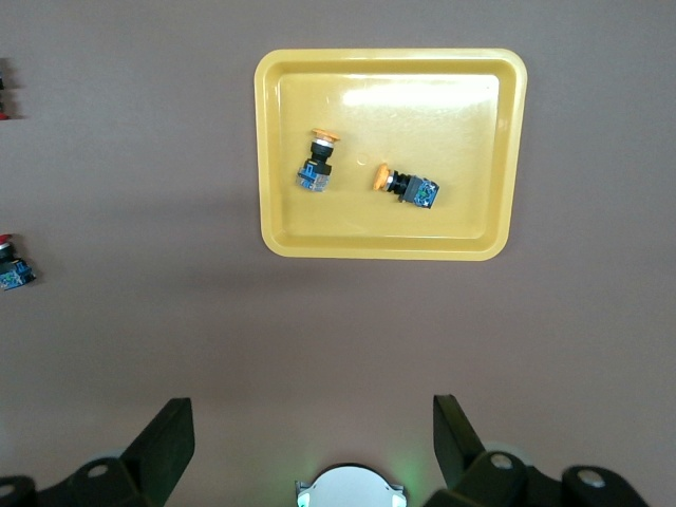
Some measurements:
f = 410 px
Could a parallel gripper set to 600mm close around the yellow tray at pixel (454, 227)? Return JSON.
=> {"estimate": true}
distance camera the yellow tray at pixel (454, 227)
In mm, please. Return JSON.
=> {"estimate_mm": 567}
